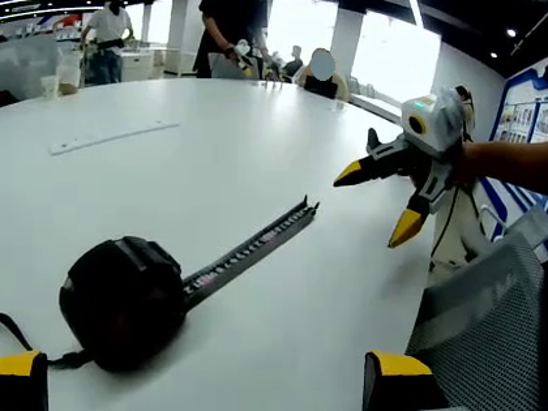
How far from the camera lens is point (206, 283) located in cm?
24.1

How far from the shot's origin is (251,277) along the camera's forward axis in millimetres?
282

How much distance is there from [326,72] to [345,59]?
12.037 ft

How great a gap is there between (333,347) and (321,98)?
1763mm

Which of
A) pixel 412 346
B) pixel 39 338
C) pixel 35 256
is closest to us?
pixel 39 338

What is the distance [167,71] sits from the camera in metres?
5.249

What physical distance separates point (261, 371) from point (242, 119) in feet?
2.344

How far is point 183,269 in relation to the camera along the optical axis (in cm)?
26.1

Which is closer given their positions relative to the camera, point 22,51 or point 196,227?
point 196,227

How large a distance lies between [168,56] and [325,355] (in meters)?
6.401

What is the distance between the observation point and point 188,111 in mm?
749

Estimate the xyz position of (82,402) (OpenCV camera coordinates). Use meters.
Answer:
(-0.129, 0.142, 0.122)

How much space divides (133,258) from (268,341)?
0.144 m

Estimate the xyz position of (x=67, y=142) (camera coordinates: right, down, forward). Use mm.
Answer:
(-402, -138, 427)

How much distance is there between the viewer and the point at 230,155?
20.82 inches

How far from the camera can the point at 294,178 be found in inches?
20.50

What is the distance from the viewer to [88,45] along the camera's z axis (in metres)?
2.028

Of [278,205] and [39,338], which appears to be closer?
[39,338]

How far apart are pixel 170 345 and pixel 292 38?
619.3 centimetres

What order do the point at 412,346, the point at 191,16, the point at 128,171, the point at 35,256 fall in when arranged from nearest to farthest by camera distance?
1. the point at 35,256
2. the point at 412,346
3. the point at 128,171
4. the point at 191,16

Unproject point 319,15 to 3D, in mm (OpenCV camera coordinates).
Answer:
(1153, -3916, 4684)

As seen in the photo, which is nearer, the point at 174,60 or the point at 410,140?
the point at 410,140

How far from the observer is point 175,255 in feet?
0.903
